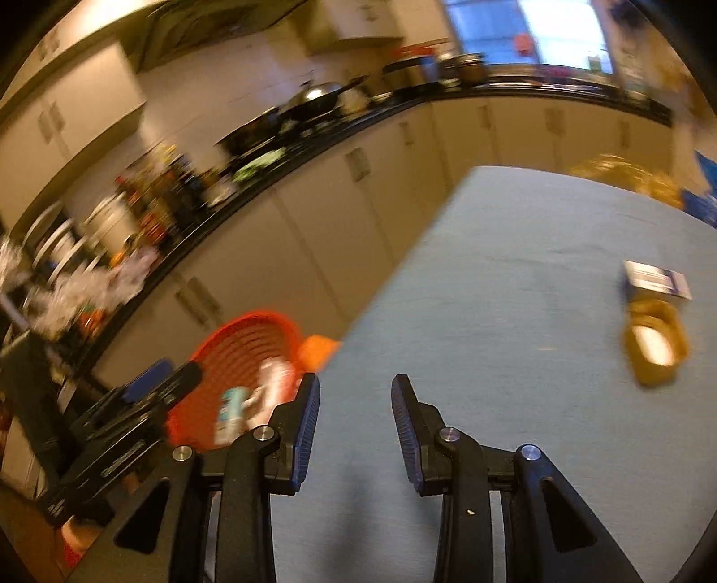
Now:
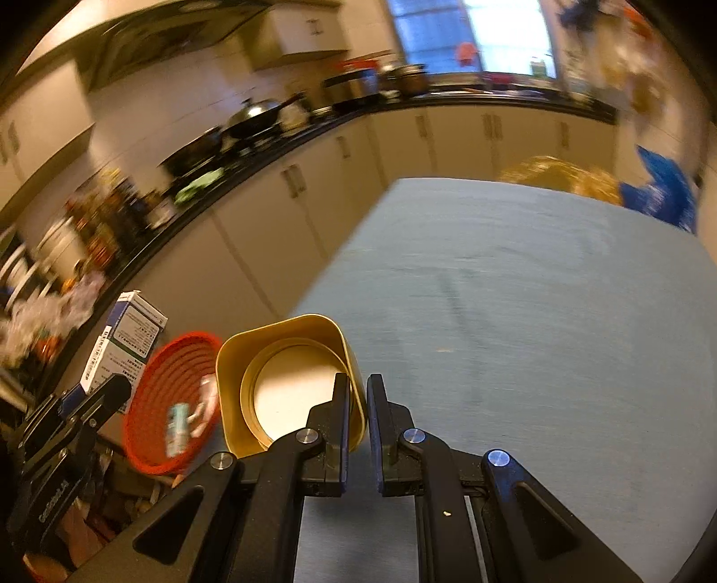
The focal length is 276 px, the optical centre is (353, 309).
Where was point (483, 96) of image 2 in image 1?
[544, 89]
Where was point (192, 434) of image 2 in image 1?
[247, 421]
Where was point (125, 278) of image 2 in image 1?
[180, 254]
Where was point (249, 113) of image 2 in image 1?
[308, 96]
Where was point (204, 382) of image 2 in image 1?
[265, 366]
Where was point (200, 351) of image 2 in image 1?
[262, 333]
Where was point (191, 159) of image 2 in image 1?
[250, 139]
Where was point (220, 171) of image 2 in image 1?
[282, 150]
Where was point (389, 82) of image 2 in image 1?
[447, 70]
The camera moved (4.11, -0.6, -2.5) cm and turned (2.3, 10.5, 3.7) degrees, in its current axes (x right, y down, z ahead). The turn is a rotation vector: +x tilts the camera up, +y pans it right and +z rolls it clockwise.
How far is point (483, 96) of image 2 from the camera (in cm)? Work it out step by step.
Match in image 1: (544, 89)
Lens distortion: too large to triangulate
Depth by eye ~ 95.5 cm
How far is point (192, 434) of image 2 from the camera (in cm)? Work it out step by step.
Match in image 1: (247, 421)
Lens distortion: too large to triangulate
Depth by eye ~ 29.5 cm
